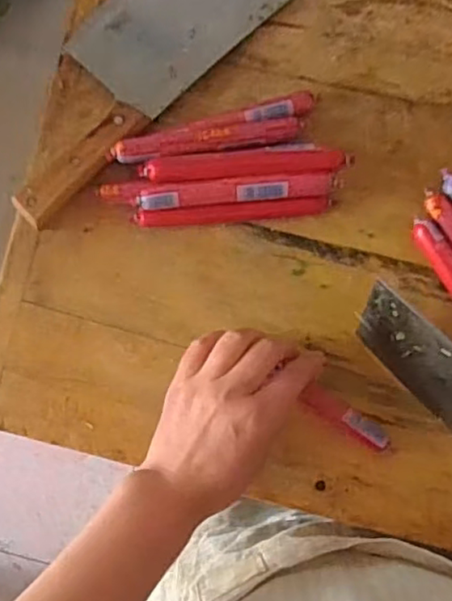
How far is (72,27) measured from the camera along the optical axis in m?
0.512

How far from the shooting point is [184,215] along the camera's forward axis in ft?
1.532

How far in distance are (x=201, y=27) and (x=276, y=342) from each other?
252 mm

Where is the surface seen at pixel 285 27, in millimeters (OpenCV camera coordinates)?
(43, -201, 513)

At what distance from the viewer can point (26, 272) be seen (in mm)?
469

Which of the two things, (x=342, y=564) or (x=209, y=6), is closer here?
(x=342, y=564)

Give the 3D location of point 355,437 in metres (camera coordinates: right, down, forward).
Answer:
(0.092, 0.098, 0.447)

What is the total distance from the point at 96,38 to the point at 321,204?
0.700 feet

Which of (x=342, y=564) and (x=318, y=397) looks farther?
(x=318, y=397)

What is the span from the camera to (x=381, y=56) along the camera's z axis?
0.510 meters

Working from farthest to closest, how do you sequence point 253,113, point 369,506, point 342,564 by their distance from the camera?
point 253,113 > point 369,506 > point 342,564

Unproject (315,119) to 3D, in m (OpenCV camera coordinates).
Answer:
(0.065, -0.130, 0.497)

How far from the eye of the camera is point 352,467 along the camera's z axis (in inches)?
17.46

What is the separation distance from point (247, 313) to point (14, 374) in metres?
0.177

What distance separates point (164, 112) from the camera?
494 mm

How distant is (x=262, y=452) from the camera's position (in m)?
0.395

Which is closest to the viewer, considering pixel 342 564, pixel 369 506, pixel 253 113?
pixel 342 564

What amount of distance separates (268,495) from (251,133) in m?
0.259

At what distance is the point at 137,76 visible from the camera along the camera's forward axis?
500mm

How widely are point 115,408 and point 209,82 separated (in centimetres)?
25.5

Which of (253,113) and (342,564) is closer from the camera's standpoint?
(342,564)

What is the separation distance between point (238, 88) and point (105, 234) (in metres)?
0.150

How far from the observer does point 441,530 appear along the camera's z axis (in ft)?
1.436
